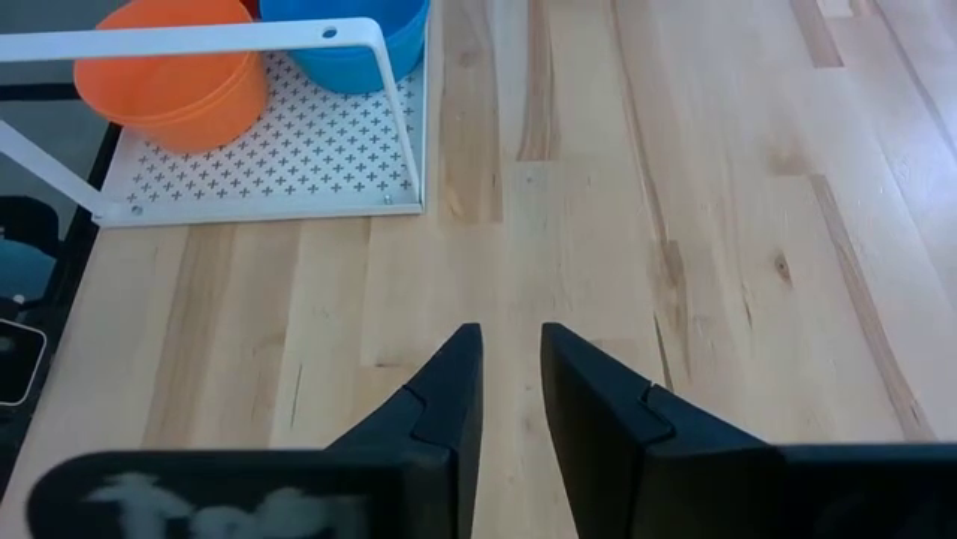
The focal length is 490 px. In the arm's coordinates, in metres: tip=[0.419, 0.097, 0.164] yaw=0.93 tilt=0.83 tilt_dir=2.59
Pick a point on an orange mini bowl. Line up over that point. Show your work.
Orange mini bowl: pixel (184, 113)
Where the gripper would land: (524, 443)
Gap right in the image ~ -0.203 m
Gap up in the image ~ 0.187 m
Image right, in the arm's axes = (cos(yaw), sin(yaw)) = (cos(0.93), sin(0.93)) = (0.598, 0.802)
Image up, in the arm's axes = (-sin(yaw), cos(yaw)) = (-0.802, 0.598)
Move = gap right * image right + gap up * image up = -0.203 * (0.598, 0.802) + 0.187 * (-0.802, 0.598) = (-0.271, -0.051) m
New position = tip + move = (0.419, 0.097) + (-0.271, -0.051) = (0.148, 0.046) m
Length of the move = sqrt((-0.271)**2 + (-0.051)**2) = 0.276 m
Lined up to begin with (within 0.02 m)? 0.276 >= 0.02, so no
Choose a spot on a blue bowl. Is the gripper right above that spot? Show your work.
Blue bowl: pixel (340, 69)
Where the gripper would land: (524, 443)
Gap right in the image ~ -0.117 m
Gap up in the image ~ 0.239 m
Image right, in the arm's axes = (cos(yaw), sin(yaw)) = (cos(0.93), sin(0.93)) = (0.598, 0.802)
Image up, in the arm's axes = (-sin(yaw), cos(yaw)) = (-0.802, 0.598)
Move = gap right * image right + gap up * image up = -0.117 * (0.598, 0.802) + 0.239 * (-0.802, 0.598) = (-0.262, 0.049) m
New position = tip + move = (0.419, 0.097) + (-0.262, 0.049) = (0.157, 0.146) m
Length of the move = sqrt((-0.262)**2 + 0.049**2) = 0.267 m
Lined up (within 0.02 m)? 0.267 >= 0.02, so no
